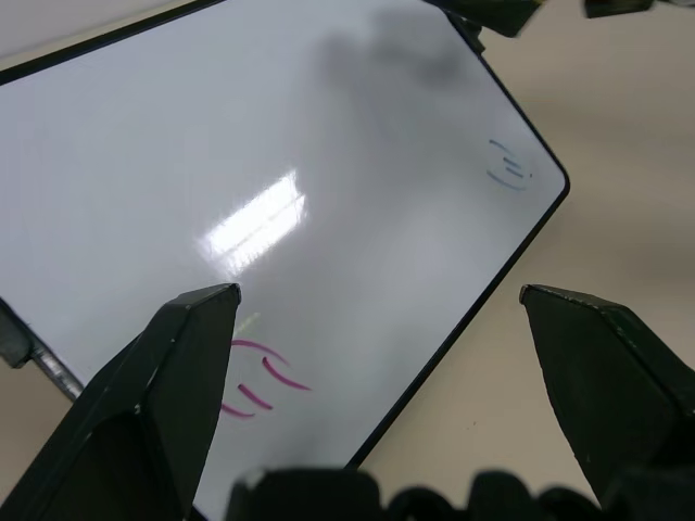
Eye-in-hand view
Q: Seen from the camera, which is farther off, point x=258, y=149 or point x=400, y=51?
A: Point x=400, y=51
Q: How far does point x=180, y=224 lie from the point of view of this shot?
A: Approximately 16 cm
Q: Depth estimate for point x=85, y=53, please.
A: Approximately 16 cm
Q: From the camera, how far is point x=234, y=188?
A: Approximately 17 cm
Q: Please report the distance between the lens and point x=454, y=262.
A: Approximately 21 cm
Q: Depth reading at point x=390, y=348?
A: Approximately 19 cm
Q: In the actual world, point x=400, y=51 is how far from point x=454, y=262?
A: Approximately 12 cm
